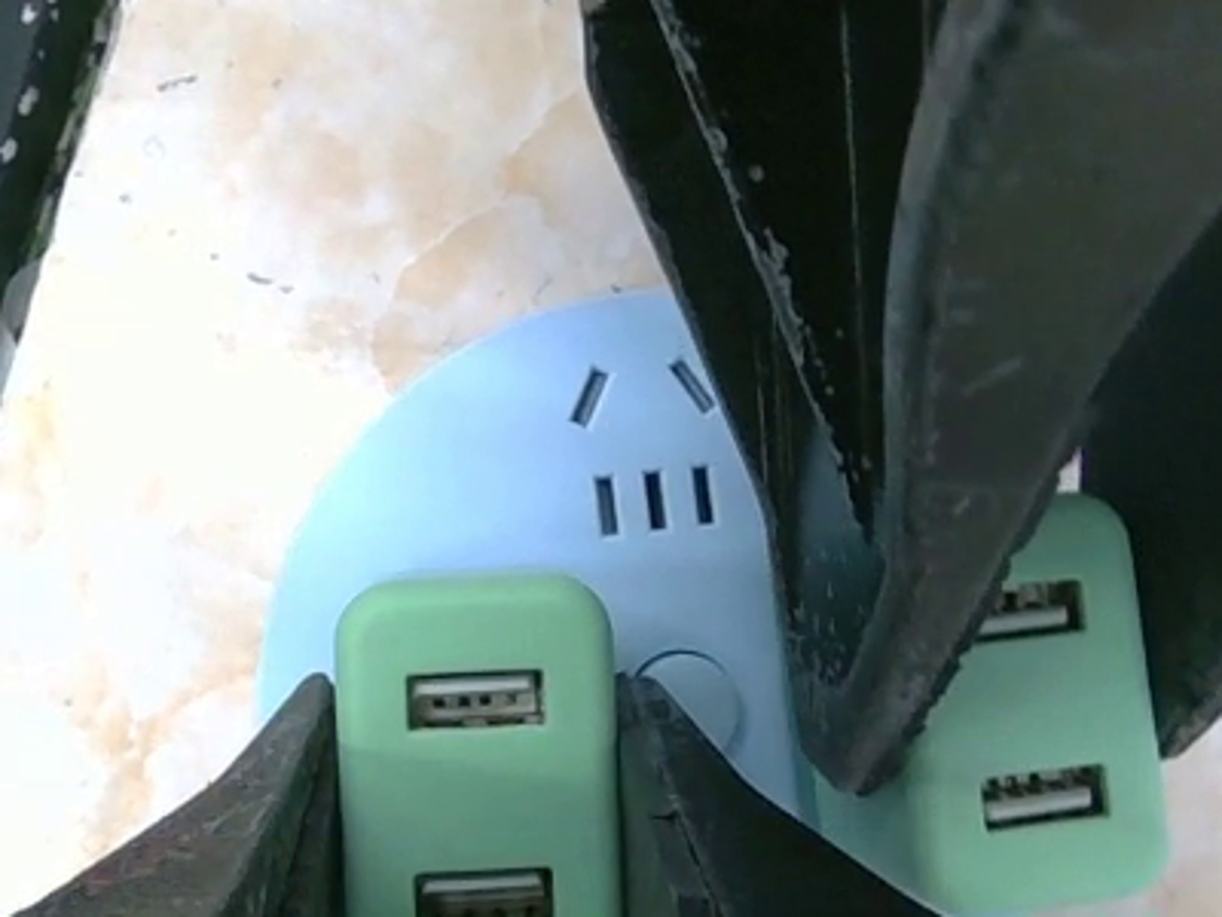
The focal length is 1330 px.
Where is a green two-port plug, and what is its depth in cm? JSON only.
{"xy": [471, 655], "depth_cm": 11.9}
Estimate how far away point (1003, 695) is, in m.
0.12
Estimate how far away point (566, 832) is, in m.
0.12
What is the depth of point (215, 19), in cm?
19.7
